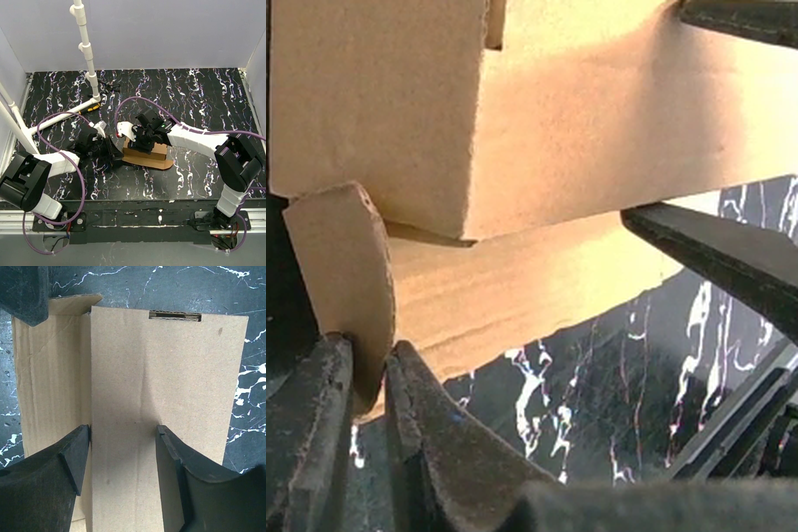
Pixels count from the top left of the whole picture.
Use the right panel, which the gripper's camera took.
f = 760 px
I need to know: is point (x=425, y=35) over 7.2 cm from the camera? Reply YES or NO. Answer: YES
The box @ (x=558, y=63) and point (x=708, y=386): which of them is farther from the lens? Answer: Point (x=708, y=386) is the farther one.
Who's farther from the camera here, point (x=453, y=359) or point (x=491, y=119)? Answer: Point (x=453, y=359), it's more distant.
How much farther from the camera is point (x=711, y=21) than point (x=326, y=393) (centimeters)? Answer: 5.5 cm more distance.
